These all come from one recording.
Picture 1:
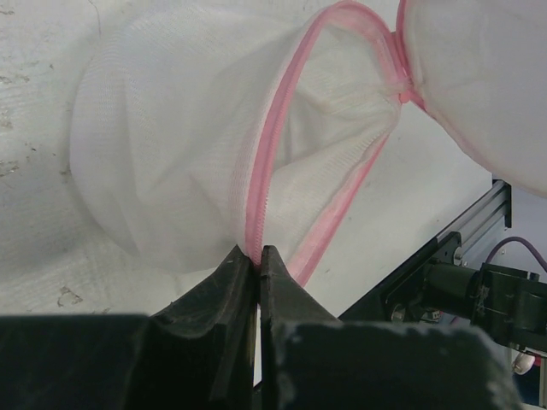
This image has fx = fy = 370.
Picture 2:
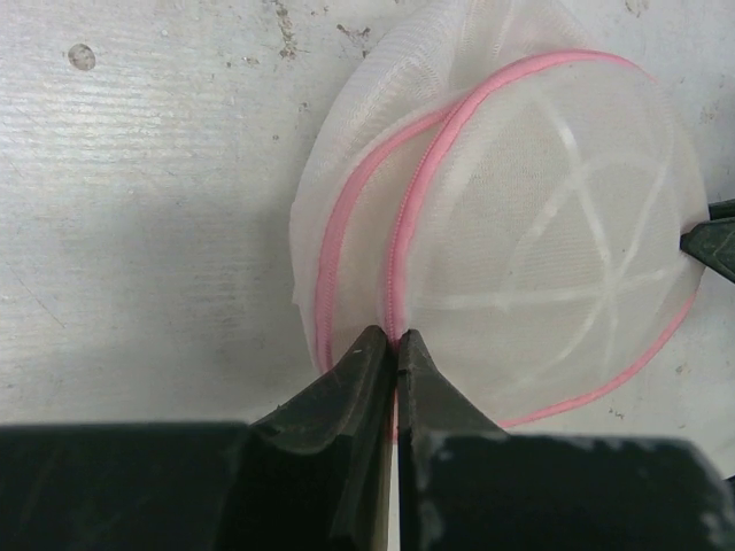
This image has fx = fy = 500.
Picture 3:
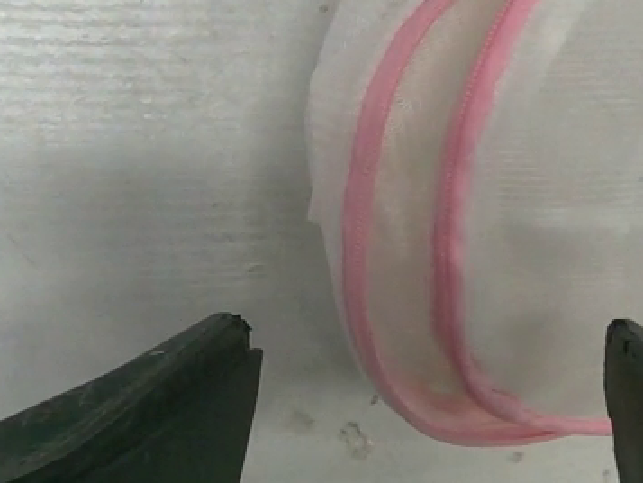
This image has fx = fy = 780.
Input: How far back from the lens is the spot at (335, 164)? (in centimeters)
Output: 15
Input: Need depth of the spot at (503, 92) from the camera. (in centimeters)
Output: 14
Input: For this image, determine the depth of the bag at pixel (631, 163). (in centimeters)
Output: 15
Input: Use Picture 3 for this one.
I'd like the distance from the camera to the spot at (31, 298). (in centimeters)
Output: 19
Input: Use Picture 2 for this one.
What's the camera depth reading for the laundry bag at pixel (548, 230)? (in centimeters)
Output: 15
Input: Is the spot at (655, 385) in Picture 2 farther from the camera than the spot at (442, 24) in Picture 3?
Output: Yes.
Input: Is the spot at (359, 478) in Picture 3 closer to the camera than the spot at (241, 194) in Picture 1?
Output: No.
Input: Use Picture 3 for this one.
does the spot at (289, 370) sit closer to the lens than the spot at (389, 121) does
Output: No.
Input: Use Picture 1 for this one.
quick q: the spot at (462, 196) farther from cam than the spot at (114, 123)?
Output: Yes.
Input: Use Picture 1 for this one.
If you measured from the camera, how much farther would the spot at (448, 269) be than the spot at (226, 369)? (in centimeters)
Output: 39
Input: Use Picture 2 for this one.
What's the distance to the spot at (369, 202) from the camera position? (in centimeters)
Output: 14
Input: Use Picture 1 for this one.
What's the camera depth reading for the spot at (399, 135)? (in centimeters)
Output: 42
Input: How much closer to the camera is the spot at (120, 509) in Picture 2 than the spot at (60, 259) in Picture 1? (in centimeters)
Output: 17
